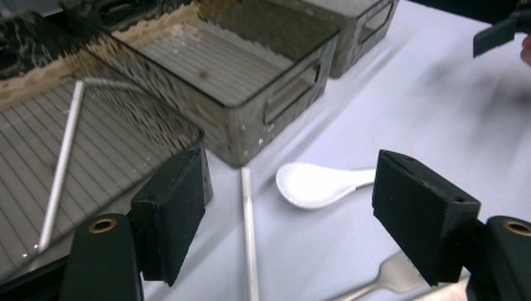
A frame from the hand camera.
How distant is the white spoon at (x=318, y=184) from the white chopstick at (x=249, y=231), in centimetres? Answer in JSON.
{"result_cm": 7}
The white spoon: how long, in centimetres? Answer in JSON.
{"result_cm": 7}
